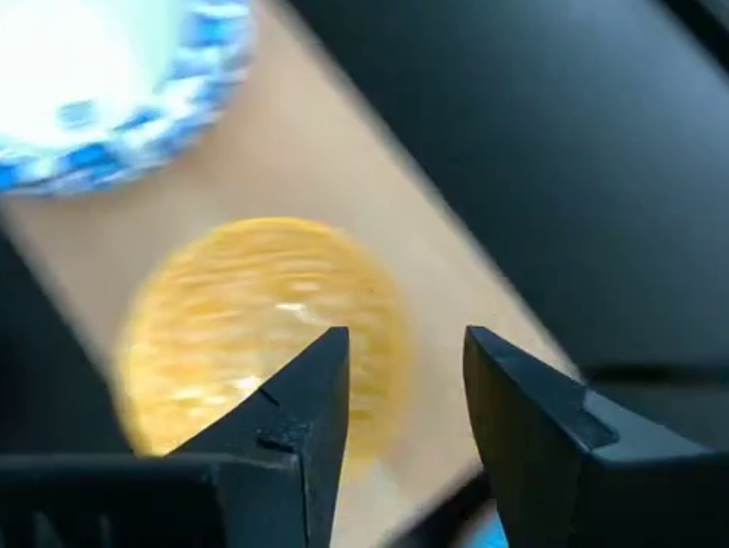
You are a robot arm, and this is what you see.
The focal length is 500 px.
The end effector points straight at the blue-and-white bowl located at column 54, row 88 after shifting 17.9 centimeters left and 5.4 centimeters up.
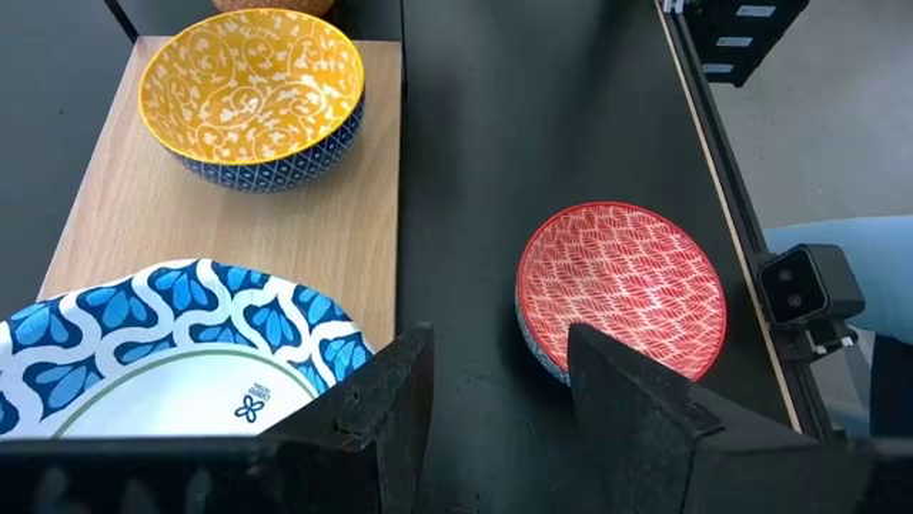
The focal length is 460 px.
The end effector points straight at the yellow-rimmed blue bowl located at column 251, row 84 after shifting 14.7 centimeters left and 6.2 centimeters up.
